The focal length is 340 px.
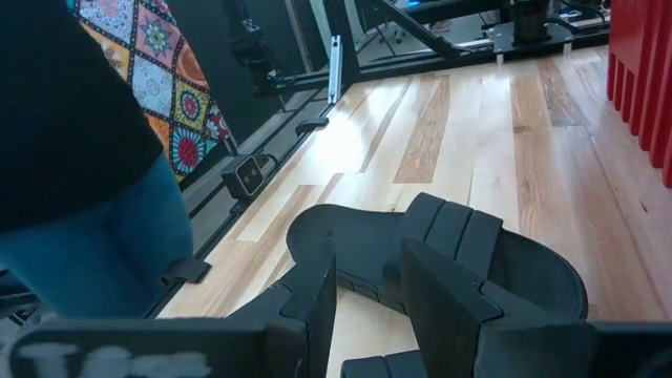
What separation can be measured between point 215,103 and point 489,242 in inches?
98.98

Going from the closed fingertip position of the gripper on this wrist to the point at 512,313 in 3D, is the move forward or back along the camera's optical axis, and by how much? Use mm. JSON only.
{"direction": "back", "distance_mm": 49}

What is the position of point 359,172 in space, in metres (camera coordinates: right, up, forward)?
(0.031, 0.024, 0.451)

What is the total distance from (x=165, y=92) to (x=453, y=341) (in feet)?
7.868

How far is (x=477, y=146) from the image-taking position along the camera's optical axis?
0.426 metres

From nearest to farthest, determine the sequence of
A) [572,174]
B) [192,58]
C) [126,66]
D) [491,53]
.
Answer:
[572,174]
[491,53]
[126,66]
[192,58]

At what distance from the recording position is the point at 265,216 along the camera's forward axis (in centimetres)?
42.7

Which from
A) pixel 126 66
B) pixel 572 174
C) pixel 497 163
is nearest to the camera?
pixel 572 174

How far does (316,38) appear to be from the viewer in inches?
134.75

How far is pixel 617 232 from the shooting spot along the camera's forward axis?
10.58 inches

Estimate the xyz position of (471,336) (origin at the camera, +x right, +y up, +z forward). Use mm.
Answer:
(25, -27, 62)

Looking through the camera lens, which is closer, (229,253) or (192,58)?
(229,253)

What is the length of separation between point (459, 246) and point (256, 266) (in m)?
0.211

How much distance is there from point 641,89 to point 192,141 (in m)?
2.360

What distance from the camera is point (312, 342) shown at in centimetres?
6.1

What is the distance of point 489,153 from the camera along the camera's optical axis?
0.406 metres

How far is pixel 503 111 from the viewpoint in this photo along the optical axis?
0.481m

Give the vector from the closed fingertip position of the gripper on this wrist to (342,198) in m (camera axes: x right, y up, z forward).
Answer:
(-0.003, 0.008, 0.304)

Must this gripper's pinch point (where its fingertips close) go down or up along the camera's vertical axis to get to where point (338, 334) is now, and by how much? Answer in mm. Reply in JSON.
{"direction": "down", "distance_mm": 92}

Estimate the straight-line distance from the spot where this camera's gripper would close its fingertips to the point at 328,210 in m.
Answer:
0.235

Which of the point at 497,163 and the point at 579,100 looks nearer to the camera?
the point at 497,163

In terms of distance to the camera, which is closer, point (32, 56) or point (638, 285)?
point (638, 285)

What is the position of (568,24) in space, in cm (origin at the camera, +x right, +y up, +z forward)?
(41.6, 29.7, 60.4)

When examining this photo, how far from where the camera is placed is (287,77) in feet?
2.937

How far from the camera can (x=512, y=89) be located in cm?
53.0

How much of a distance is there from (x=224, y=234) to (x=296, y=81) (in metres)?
0.555

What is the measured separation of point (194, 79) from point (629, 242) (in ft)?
8.094
